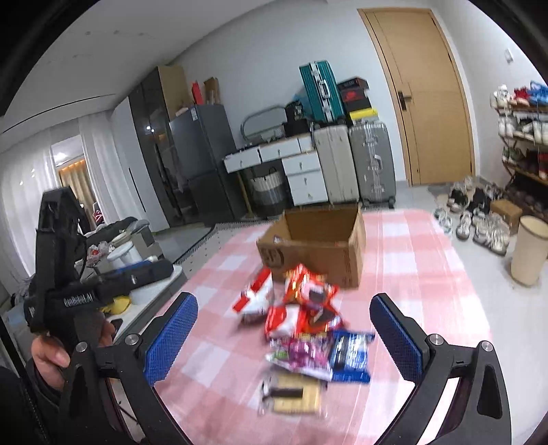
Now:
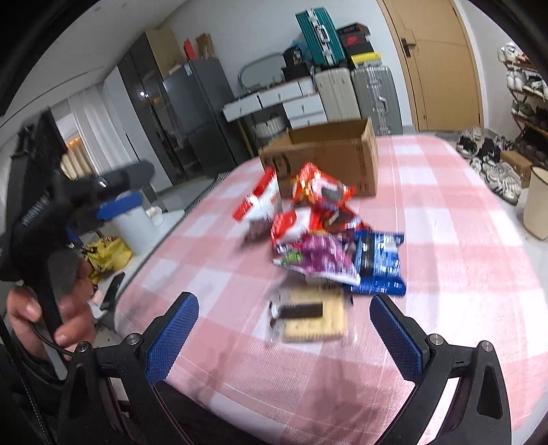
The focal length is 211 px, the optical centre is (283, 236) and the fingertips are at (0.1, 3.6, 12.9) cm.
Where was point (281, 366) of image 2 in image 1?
[269, 429]
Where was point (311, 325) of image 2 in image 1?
[294, 403]
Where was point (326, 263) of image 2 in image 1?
[307, 362]
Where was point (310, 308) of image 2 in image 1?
[294, 391]
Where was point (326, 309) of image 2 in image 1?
[306, 392]
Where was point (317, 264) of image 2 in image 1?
[300, 361]
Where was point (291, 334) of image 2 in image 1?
[278, 409]
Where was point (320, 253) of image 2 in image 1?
[303, 354]
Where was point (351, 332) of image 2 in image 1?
[323, 410]
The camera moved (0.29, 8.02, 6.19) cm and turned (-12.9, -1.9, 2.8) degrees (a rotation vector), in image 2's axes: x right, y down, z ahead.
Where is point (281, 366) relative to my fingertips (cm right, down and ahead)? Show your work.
Same point in image 1: (269, 429)
Lens distortion: too large to triangulate
Depth by eye ~ 19.0 cm
Right of the camera ~ -0.3 cm
Down from the camera ~ 13.5 cm
Offset = (right, down, depth) - fingertips = (-0.3, 13.5, 19.0) - (0.1, 3.6, 12.9) = (-0.4, 9.9, 6.1) cm
Between the fingers? no
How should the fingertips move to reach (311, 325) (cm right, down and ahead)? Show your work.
Same point in image 1: (294, 403)
Lens distortion: too large to triangulate
Depth by eye ~ 20.0 cm
Right of the camera ~ 2.9 cm
Down from the camera ~ 9.0 cm
Offset = (right, down, depth) - fingertips = (2.9, 9.0, 20.0) - (0.1, 3.6, 12.9) = (2.8, 5.4, 7.1) cm
Between the fingers? no
